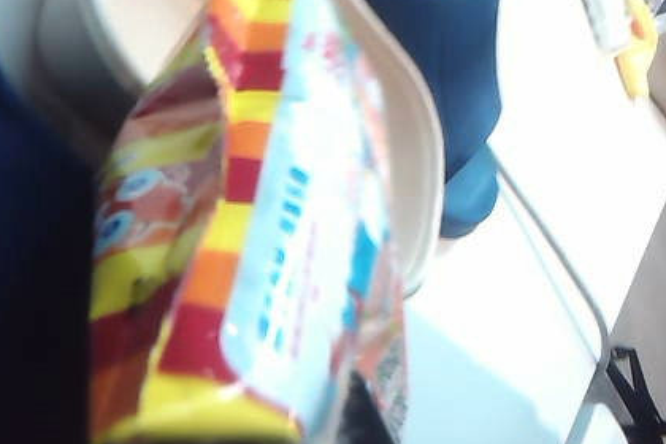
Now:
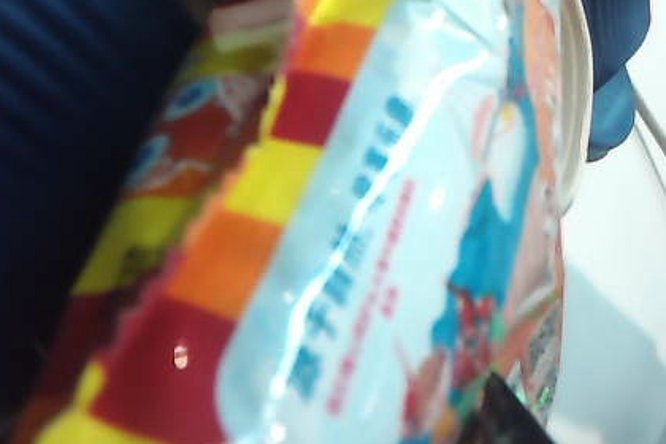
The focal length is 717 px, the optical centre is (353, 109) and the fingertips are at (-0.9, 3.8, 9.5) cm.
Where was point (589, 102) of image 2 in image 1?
[438, 184]
